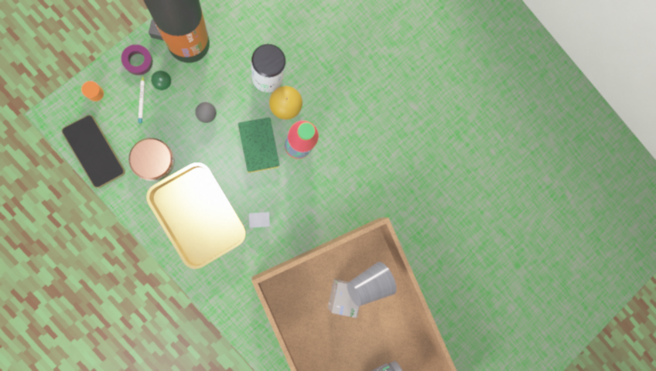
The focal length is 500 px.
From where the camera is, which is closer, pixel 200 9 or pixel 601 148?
pixel 200 9

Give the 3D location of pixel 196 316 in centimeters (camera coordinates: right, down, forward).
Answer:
(-47.3, 47.3, 180.1)

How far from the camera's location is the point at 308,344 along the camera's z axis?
1.04 m

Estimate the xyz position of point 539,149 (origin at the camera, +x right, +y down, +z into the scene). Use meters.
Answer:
(0.489, -0.083, 1.154)

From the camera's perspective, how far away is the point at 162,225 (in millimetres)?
978

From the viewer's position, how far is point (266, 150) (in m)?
1.04

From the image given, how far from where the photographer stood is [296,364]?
3.409 feet

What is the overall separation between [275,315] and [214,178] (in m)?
0.31

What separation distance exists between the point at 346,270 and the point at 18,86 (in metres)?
1.44

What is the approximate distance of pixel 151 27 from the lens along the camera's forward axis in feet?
3.34

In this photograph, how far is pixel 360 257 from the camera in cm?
107.4

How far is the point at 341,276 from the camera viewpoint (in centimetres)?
106.5

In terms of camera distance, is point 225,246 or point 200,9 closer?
point 200,9

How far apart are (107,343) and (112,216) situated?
0.44 meters

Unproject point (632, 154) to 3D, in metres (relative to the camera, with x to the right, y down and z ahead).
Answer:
(0.724, -0.073, 1.187)

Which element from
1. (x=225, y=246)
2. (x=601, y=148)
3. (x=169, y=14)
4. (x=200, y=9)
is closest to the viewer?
(x=169, y=14)

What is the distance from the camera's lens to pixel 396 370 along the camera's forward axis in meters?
1.00

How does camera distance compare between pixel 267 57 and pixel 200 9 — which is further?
pixel 267 57

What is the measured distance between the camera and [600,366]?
6.595ft

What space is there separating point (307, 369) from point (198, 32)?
27.85 inches

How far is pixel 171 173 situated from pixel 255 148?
18.2cm

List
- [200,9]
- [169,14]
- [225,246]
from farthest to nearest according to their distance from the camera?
[225,246] > [200,9] > [169,14]

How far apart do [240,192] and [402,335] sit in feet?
1.52
